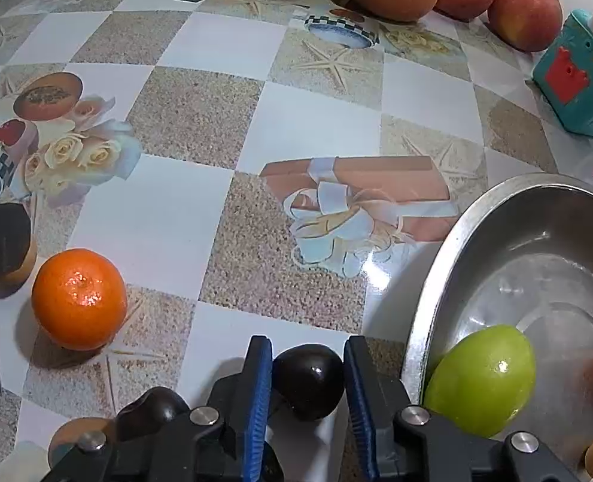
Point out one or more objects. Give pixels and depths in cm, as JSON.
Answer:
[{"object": "dark plum", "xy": [309, 381], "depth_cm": 11.4}]

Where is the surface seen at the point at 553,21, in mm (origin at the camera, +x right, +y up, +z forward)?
(233, 205, 229)

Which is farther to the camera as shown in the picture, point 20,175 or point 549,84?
point 549,84

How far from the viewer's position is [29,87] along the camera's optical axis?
0.172 m

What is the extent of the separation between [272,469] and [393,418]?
52mm

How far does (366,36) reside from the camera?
22.3cm

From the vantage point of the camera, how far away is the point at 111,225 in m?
0.146

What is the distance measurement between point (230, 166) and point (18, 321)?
12.1 cm

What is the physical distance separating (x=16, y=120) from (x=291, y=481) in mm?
235

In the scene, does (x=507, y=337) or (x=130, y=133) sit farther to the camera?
(x=130, y=133)

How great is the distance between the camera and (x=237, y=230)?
0.153 metres

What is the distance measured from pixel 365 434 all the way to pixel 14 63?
0.970 ft

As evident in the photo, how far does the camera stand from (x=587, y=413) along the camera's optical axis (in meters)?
0.136

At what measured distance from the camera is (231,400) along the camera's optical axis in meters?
0.086

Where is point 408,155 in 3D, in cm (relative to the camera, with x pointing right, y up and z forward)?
(5.8, 4.5, 18.2)

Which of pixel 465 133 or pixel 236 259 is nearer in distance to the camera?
pixel 236 259

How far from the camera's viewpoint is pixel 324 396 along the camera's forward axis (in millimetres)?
115

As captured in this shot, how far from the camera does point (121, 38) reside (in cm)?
19.5
